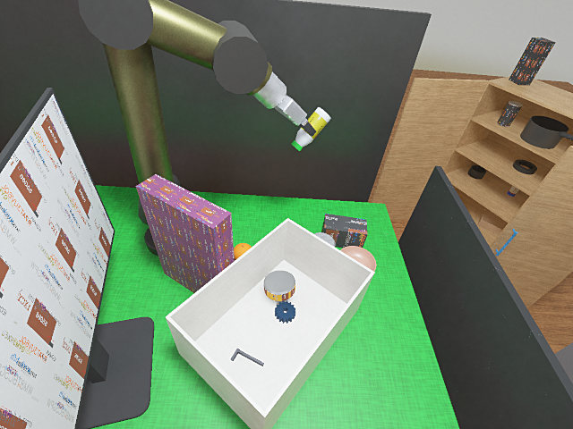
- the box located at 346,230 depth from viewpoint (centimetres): 94.8
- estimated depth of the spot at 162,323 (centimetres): 77.4
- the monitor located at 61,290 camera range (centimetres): 50.5
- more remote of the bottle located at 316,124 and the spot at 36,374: bottle located at 316,124
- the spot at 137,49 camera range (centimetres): 57.1
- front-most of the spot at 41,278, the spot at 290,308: spot at 41,278
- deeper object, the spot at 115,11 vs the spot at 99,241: spot at 99,241
